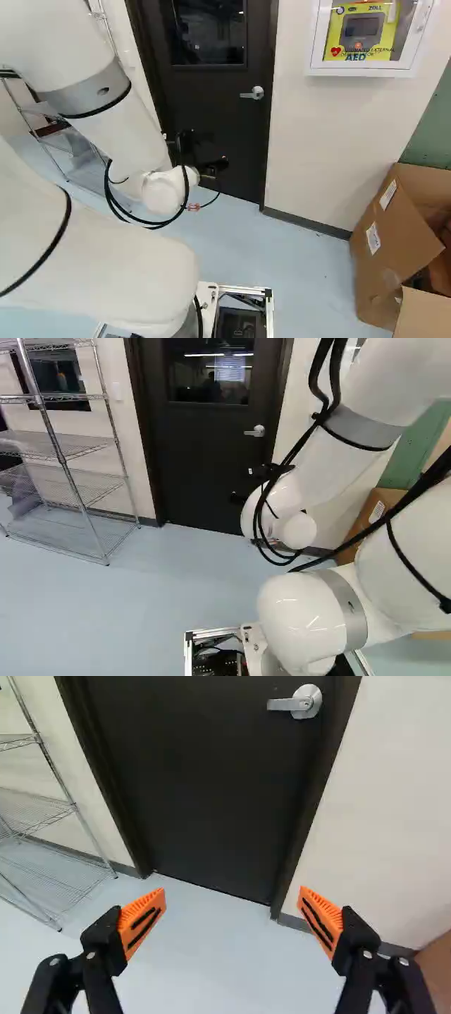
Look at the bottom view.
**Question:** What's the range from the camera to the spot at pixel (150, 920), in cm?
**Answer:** around 16.0 cm

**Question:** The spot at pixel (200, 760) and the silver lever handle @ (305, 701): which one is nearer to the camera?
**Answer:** the silver lever handle @ (305, 701)

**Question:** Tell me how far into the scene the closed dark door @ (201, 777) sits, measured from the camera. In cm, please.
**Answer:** around 71.6 cm

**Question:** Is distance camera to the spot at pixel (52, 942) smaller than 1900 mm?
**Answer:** yes

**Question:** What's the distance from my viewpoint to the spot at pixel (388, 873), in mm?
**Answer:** around 624 mm

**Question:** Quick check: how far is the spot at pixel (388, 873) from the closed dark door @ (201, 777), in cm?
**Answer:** around 78.6 cm

